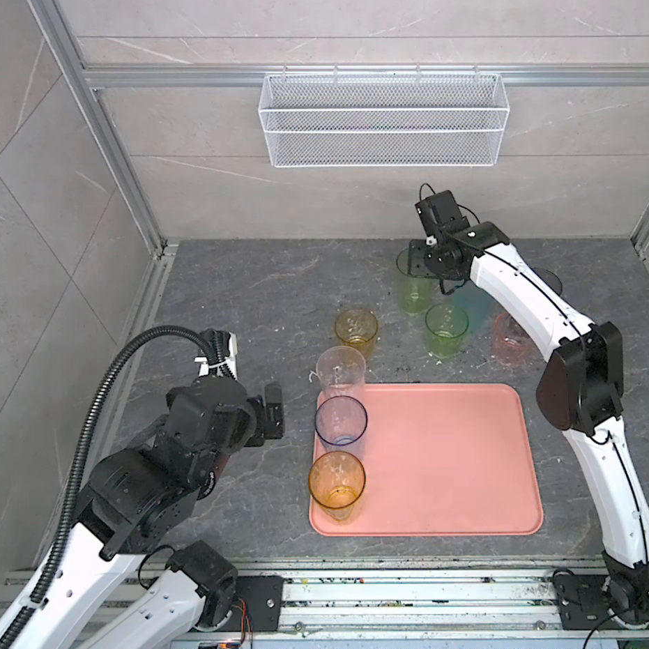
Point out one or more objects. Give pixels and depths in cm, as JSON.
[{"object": "short green plastic cup", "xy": [445, 326], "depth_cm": 105.8}, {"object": "white wire mesh basket", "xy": [316, 129], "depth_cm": 96.0}]
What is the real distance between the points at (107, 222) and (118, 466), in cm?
72.8
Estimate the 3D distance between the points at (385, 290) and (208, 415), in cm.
69.0
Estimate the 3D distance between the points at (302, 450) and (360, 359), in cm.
20.4
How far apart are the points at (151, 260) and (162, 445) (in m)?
0.884
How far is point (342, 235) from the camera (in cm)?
125.6
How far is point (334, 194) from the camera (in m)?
1.174
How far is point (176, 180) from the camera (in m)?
1.140
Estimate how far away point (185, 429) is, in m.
0.482
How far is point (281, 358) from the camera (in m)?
1.026
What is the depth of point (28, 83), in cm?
82.8
